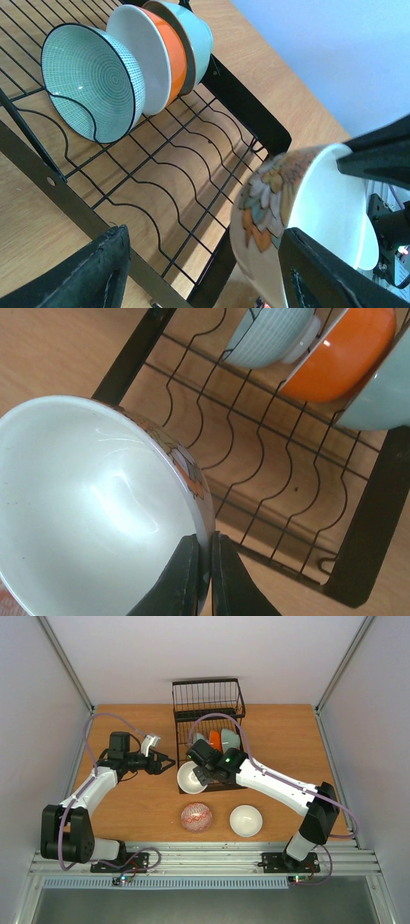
The teal bowl located at (89, 83) is positioned to the gripper's left.
For the tool tip to get to the orange bowl located at (167, 61), move it 4 cm left, 4 cm up and 19 cm forward.
Aligning the TCP with the mint bowl located at (195, 38) requires a shift to the left.
